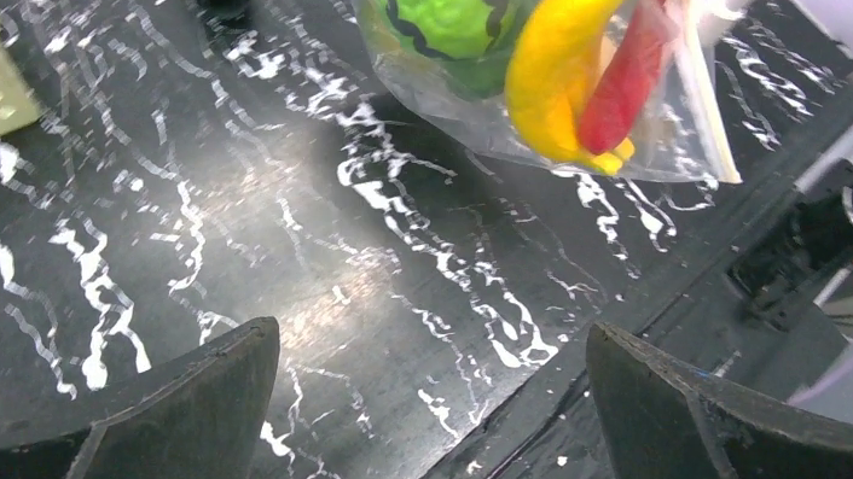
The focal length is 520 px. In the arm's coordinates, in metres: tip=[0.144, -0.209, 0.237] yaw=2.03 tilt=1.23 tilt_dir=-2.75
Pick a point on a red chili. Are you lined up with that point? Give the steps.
Red chili: pixel (631, 76)
Spot straight below the gripper: (368, 403)
Offset right in the image ~ 0.127 m
Offset up in the image ~ 0.168 m
Image right, in the arm's axes = (cos(yaw), sin(yaw)) = (cos(2.03), sin(2.03)) = (-0.443, 0.896)
Image up, in the arm's axes = (-sin(yaw), cos(yaw)) = (-0.896, -0.443)
Move = offset right * image right + offset up * image up = 0.127 * (-0.443, 0.896) + 0.168 * (-0.896, -0.443) = (-0.207, 0.039) m
Target = tip + move = (0.144, -0.209) + (-0.207, 0.039) = (-0.063, -0.170) m
Length of the move = sqrt((-0.207)**2 + 0.039**2) = 0.211 m
Lined up (within 0.02 m)? 0.211 >= 0.02, so no
